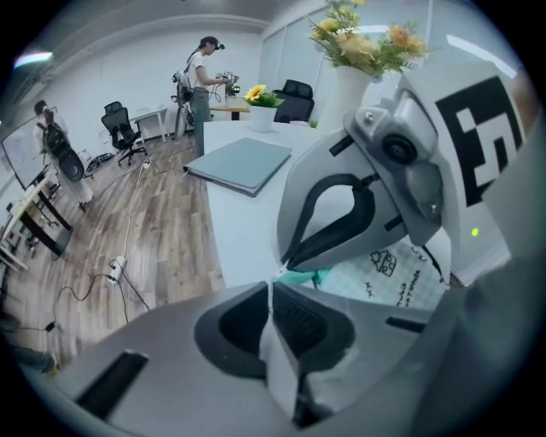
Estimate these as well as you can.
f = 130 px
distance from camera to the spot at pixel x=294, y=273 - 11.8 cm
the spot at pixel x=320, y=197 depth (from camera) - 20.8 cm
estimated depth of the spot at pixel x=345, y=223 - 11.0 cm
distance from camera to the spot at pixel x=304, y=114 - 124.1 cm
